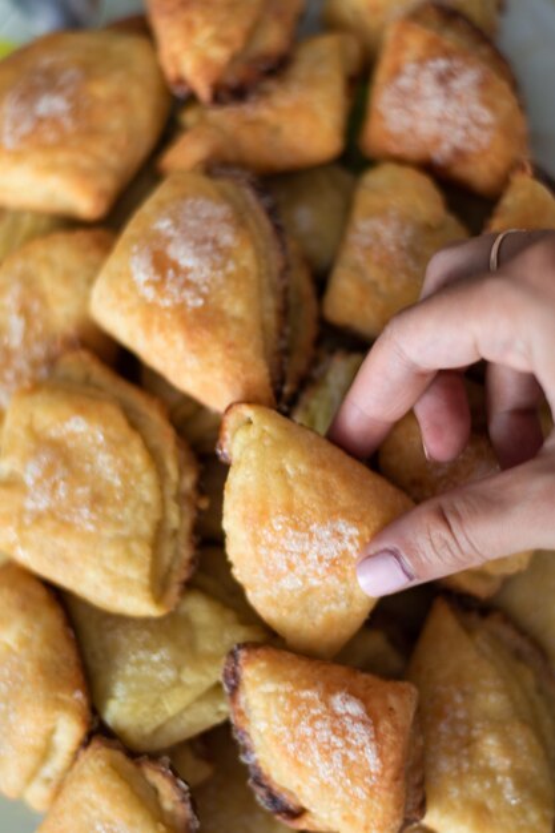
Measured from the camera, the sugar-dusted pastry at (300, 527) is 32.6 cm away.
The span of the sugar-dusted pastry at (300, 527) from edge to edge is 4.5 cm.
